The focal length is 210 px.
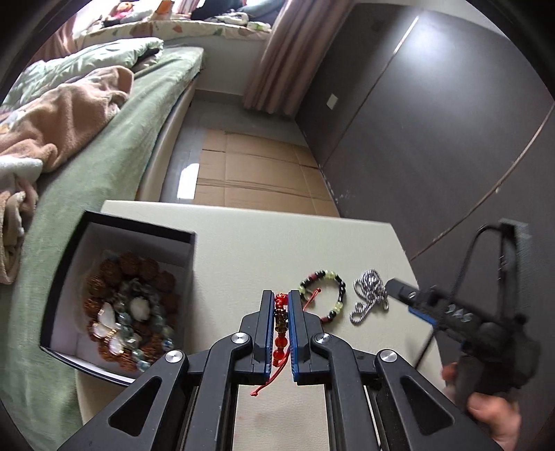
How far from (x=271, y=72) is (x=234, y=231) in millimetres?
1372

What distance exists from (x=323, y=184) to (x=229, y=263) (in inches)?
40.51

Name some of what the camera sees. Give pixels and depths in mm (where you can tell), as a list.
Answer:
- dark grey wall [434,121]: 509 mm
- silver chain [369,293]
- black box [139,236]: 141 mm
- pale table [243,250]: 223 mm
- red bead bracelet [280,333]

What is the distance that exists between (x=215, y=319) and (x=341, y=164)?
40.56 inches

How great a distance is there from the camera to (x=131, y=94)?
328mm

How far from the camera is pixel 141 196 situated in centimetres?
40.5

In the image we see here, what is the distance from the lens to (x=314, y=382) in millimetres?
65

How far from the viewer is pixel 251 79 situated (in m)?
1.147

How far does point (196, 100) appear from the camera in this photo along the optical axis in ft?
4.164

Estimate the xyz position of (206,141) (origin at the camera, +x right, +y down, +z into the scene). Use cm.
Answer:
(-39.3, -54.1, 101.8)

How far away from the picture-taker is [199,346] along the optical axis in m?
0.155

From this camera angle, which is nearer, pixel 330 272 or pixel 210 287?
pixel 210 287

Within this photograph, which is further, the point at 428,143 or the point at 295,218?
the point at 428,143

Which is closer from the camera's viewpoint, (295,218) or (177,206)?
(177,206)

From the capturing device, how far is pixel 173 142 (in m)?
0.728

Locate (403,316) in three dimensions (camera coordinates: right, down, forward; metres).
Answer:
(0.171, 0.104, 0.245)

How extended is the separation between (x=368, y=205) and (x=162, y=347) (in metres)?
0.890

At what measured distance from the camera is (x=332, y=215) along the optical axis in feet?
3.305
